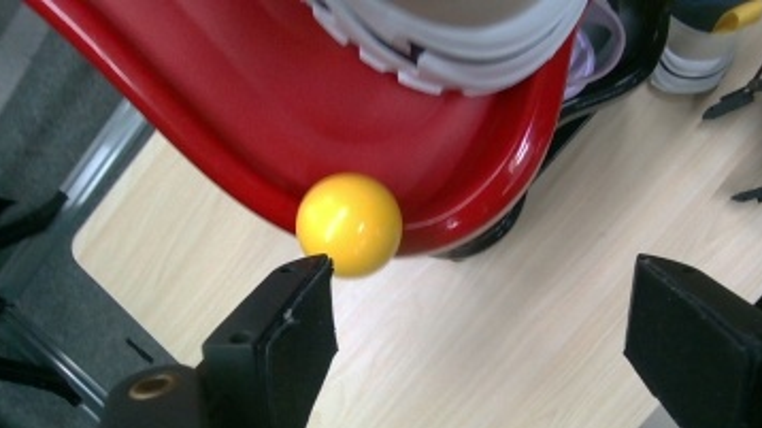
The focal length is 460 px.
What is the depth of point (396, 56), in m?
0.139
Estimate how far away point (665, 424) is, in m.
0.550
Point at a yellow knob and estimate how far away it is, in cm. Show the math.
Pixel: (348, 224)
Edges: (307, 192), (393, 254)
Size in the image = √((393 - 307)² + (254 - 192)²) = 106 px
Physical size ≈ 3.1 cm
Depth = focal length × physical size / size in the image = 460 × 3.1 / 106 = 13.5 cm
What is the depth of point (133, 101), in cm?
13.8
